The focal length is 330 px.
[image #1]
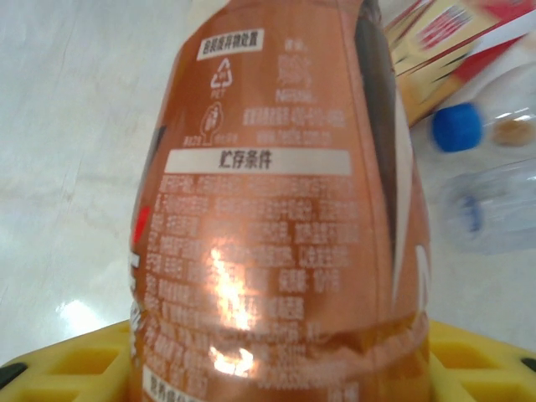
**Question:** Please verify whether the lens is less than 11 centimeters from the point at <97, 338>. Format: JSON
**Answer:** {"result": true}

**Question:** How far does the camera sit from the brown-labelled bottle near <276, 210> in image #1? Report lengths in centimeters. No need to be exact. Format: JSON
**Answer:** {"result_cm": 5}

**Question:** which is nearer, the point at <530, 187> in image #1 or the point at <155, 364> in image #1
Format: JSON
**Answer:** {"result": "point at <155, 364> in image #1"}

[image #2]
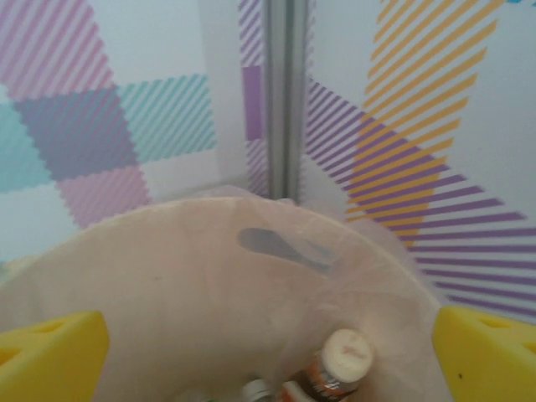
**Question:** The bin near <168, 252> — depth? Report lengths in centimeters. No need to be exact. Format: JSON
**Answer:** {"result_cm": 25}

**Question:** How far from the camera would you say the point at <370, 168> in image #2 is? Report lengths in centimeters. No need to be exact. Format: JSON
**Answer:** {"result_cm": 28}

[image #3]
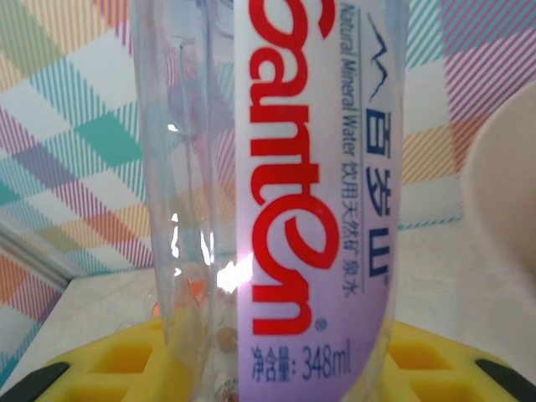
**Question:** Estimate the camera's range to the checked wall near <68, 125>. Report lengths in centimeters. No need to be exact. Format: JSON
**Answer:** {"result_cm": 52}

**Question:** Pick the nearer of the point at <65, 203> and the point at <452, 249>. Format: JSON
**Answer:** {"result": "point at <452, 249>"}

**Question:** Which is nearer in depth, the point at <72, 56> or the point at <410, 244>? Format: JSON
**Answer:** {"result": "point at <72, 56>"}

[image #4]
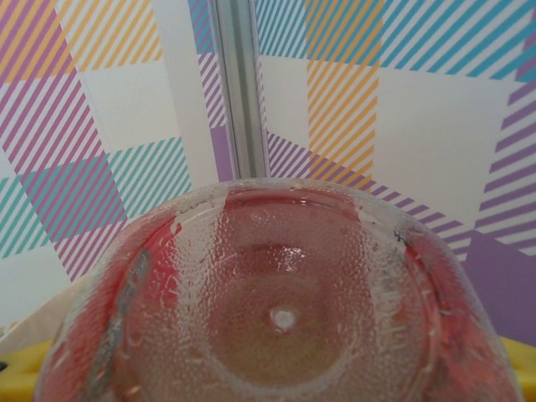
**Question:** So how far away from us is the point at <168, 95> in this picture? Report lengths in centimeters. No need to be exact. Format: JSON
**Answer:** {"result_cm": 38}

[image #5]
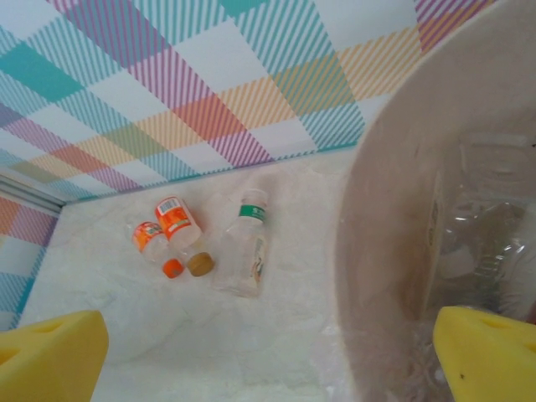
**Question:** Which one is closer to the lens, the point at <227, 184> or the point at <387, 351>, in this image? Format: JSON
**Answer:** {"result": "point at <387, 351>"}

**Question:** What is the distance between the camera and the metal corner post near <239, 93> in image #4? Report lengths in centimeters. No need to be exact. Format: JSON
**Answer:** {"result_cm": 39}

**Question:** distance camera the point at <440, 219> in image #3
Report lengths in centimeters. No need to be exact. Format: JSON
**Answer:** {"result_cm": 52}

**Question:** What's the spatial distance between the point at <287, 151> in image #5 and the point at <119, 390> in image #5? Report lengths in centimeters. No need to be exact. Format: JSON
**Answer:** {"result_cm": 49}

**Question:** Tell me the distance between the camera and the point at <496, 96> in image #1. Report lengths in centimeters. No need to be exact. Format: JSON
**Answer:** {"result_cm": 26}

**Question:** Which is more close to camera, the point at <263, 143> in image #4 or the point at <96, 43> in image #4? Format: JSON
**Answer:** {"result": "point at <96, 43> in image #4"}

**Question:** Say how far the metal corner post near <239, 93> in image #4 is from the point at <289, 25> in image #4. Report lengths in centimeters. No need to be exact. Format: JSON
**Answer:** {"result_cm": 11}

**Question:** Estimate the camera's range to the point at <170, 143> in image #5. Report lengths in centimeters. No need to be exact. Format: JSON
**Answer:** {"result_cm": 59}

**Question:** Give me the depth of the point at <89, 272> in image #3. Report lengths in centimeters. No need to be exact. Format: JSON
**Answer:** {"result_cm": 86}

